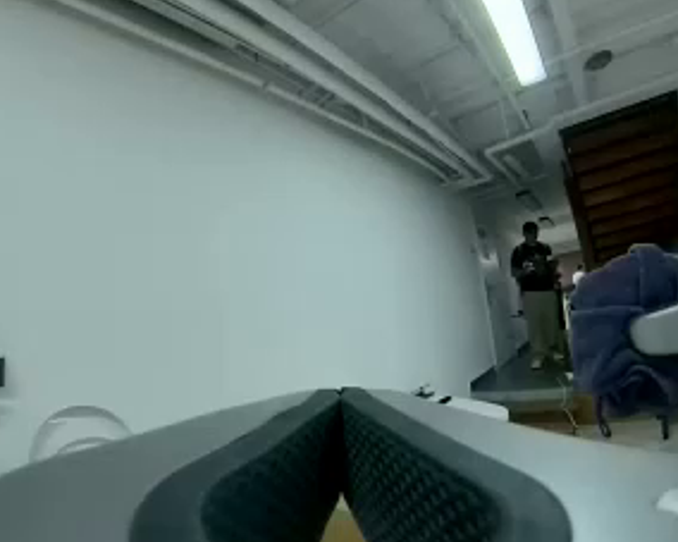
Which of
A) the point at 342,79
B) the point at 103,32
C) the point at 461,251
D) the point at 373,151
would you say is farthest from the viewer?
the point at 461,251

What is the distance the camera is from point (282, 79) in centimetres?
199.1

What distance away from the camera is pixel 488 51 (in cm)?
197.1

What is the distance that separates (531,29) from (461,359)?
9.626ft

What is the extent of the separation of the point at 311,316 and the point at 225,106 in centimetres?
120.8

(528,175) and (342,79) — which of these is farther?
(528,175)

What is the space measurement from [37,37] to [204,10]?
698mm

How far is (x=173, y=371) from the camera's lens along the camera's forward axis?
131.4cm

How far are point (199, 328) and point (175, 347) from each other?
0.420 feet

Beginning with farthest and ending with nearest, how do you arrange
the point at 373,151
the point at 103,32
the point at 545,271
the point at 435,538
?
the point at 545,271 > the point at 373,151 > the point at 103,32 > the point at 435,538

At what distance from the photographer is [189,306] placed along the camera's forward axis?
1.414 metres

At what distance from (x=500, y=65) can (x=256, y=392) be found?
256.8 centimetres

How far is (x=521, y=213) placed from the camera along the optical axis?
15.080 ft

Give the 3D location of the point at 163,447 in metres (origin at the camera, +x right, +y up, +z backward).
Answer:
(-0.040, -0.042, -0.077)

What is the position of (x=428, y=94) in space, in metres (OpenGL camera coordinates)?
(0.755, 1.466, -2.718)

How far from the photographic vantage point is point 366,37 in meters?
1.988

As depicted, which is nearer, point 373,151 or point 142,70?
point 142,70

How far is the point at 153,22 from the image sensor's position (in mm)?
1332

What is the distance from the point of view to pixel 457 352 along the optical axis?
341.2cm

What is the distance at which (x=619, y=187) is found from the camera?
348.7 cm

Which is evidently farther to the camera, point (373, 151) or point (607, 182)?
point (607, 182)

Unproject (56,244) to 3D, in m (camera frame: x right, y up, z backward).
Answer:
(-0.955, 0.060, -1.040)

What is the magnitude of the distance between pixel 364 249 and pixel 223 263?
3.670 feet
